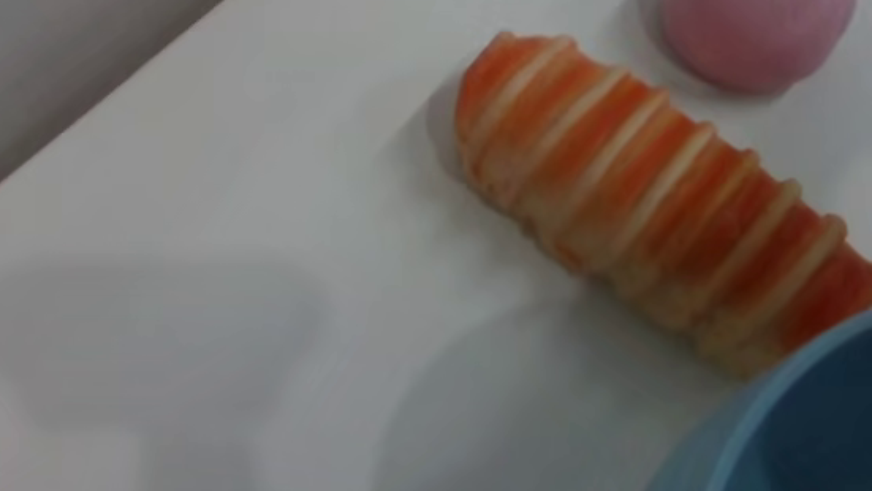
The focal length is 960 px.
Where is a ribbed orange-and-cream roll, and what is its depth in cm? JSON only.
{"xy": [659, 227], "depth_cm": 28.8}
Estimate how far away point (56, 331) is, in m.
0.301
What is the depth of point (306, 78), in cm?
34.6
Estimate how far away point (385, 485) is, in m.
0.285
